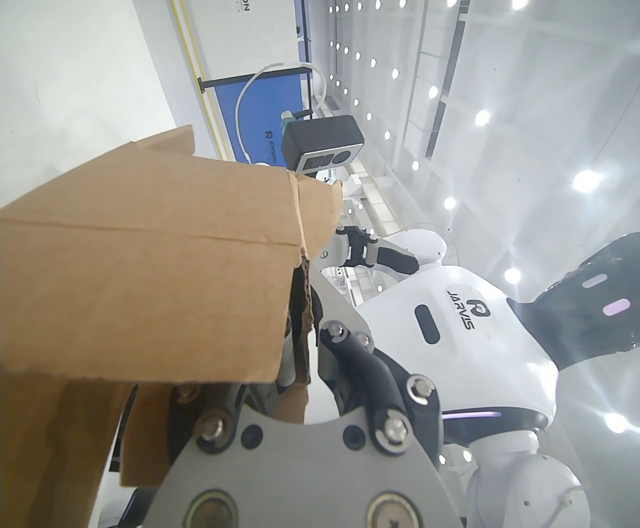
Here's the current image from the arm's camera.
Which is nearer to us in this shot, the spot at (460, 415) or the spot at (205, 139)? spot at (460, 415)
Which is nearer to us in this shot, the spot at (421, 36) or the spot at (461, 339)? spot at (461, 339)
Which is nearer to us in this shot, the spot at (514, 367) or the spot at (488, 84)? spot at (514, 367)
distance from camera to the spot at (523, 215) in metres? Number only. 3.50
What is the Euclidean distance between the spot at (461, 339) and the spot at (460, 415) in metres? Number only. 0.10
I want to know how far the spot at (523, 215) is from the spot at (205, 139). In metres, please. Number only. 4.56
